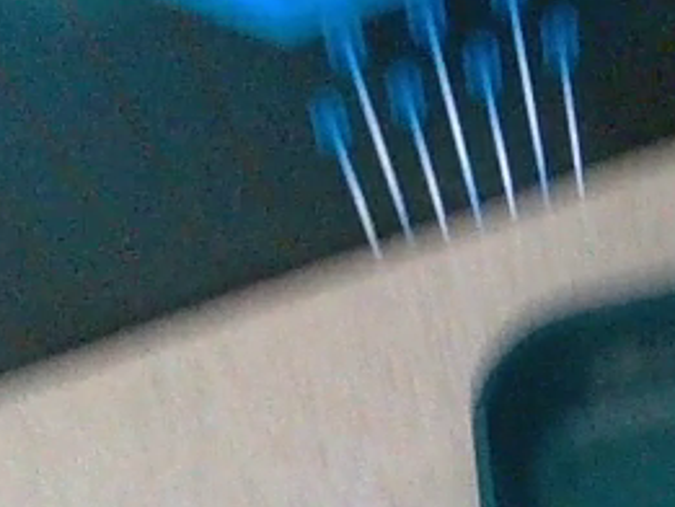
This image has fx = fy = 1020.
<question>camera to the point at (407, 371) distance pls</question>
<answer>47.1 cm from the camera.</answer>
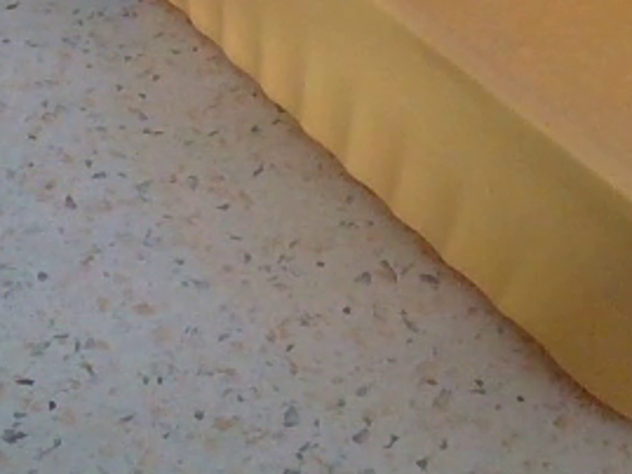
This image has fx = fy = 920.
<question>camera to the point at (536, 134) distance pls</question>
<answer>14.7 cm from the camera.</answer>
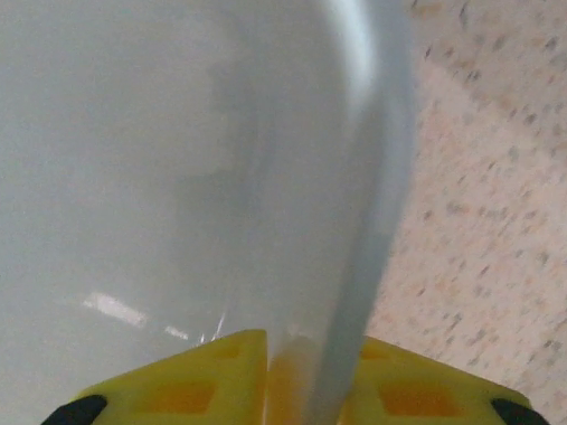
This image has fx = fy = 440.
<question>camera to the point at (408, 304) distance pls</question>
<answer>13.6 cm from the camera.</answer>
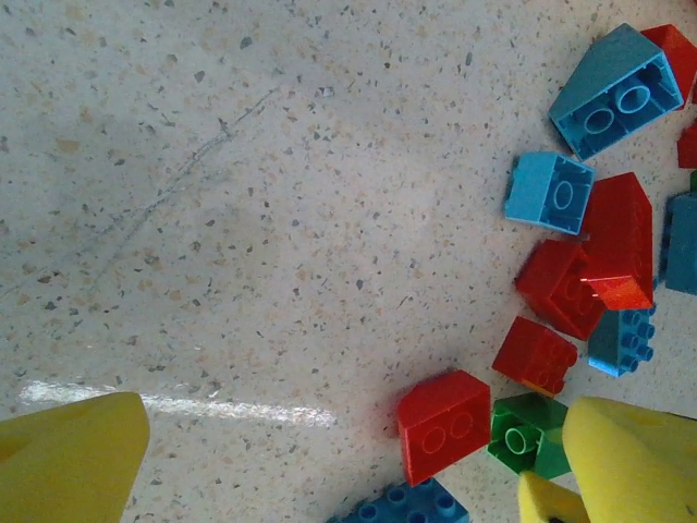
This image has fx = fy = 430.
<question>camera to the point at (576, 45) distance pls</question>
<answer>20.6 cm from the camera.</answer>
